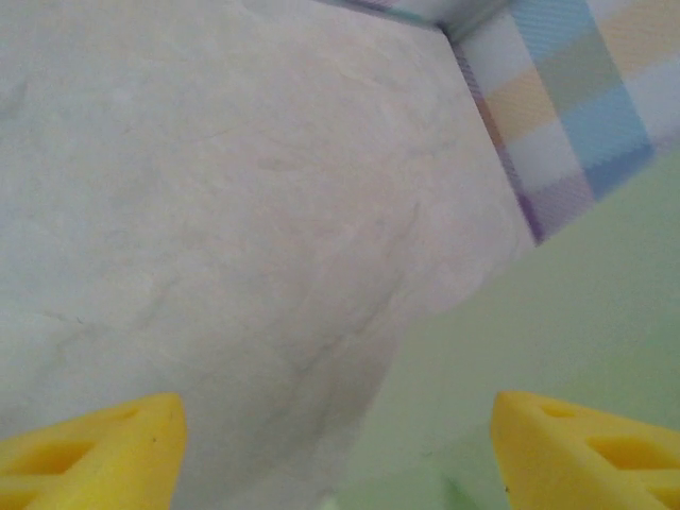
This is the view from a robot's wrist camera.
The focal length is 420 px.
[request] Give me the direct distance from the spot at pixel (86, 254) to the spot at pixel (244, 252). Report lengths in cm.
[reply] Around 10.1 cm.
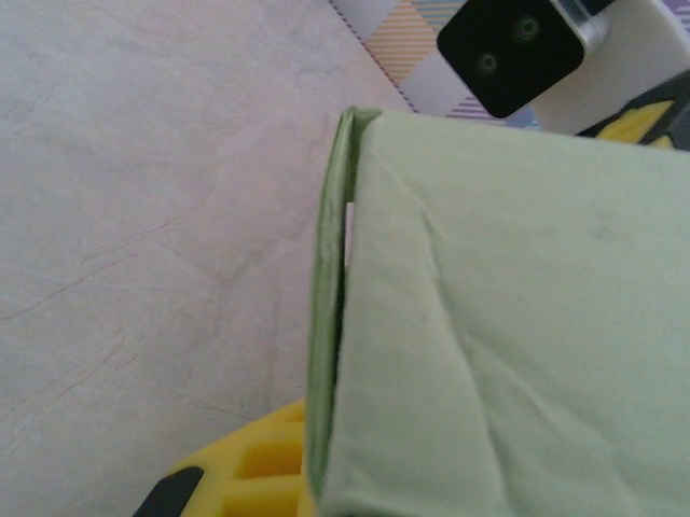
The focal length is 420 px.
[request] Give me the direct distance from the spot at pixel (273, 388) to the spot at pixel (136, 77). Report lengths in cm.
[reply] Around 19.7 cm.
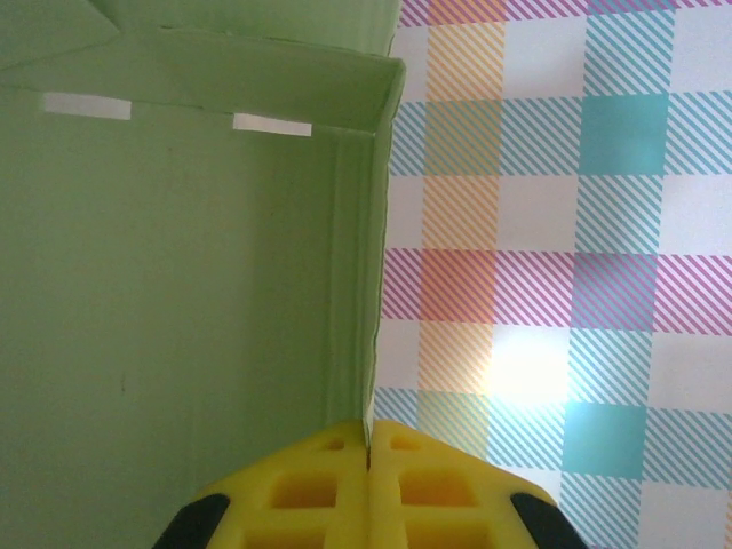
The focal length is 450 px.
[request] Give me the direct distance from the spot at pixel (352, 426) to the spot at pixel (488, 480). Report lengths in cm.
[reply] Around 2.8 cm.
